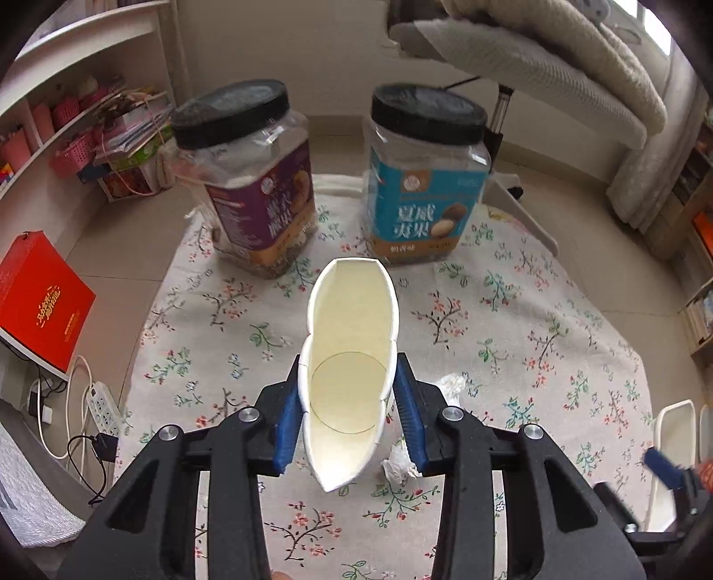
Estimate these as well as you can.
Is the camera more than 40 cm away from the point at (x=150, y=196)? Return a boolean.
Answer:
True
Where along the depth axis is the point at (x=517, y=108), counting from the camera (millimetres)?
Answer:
~768 mm
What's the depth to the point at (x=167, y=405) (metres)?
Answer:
~0.186 m
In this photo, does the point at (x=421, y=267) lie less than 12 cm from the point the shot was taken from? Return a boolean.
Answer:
False
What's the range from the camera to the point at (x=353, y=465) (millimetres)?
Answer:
~83 mm
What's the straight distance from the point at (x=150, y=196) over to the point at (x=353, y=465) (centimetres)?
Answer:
~112.7 cm
